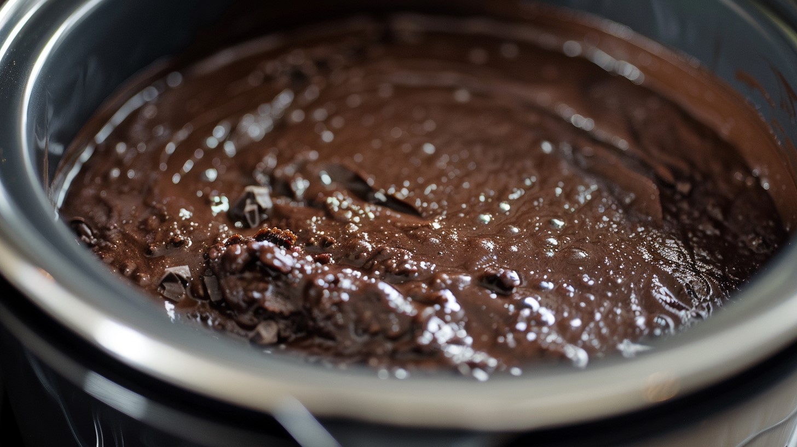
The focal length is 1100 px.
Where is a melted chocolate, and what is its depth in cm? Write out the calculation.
Pixel: (429, 194)
Endpoints: (73, 183), (775, 211)
Apparent size = √((775 - 73)² + (211 - 183)²) = 703 px
Physical size ≈ 23.5 cm
Depth = focal length × physical size / apparent size = 1100 × 23.5 / 703 = 36.8 cm
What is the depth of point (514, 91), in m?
0.429
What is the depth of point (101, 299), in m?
0.273
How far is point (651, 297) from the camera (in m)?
0.327
